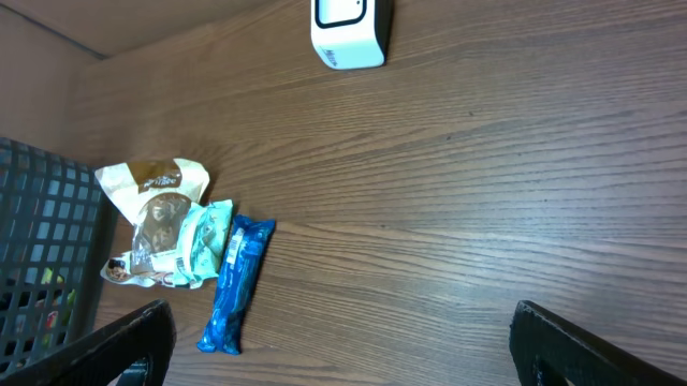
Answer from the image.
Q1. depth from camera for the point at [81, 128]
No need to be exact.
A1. 33 in

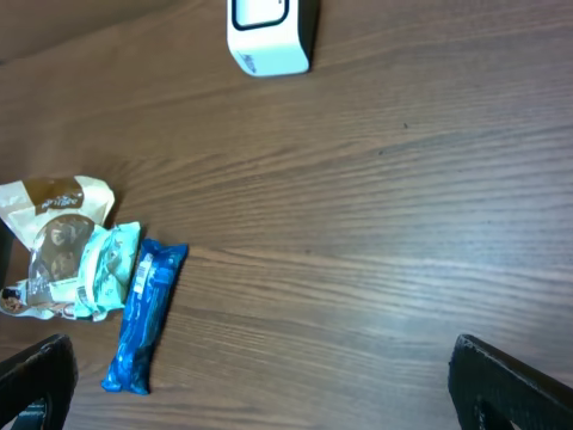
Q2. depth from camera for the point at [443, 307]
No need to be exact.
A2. 14 in

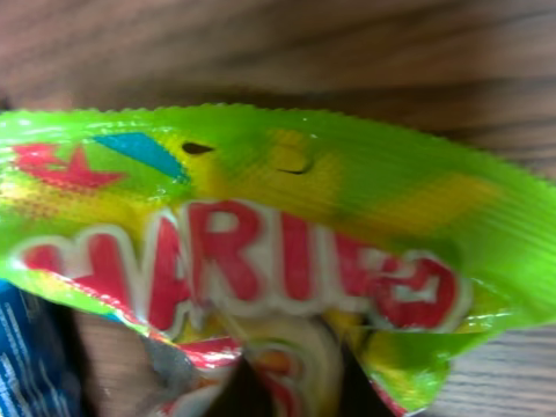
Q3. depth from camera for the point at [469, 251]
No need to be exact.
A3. 3 in

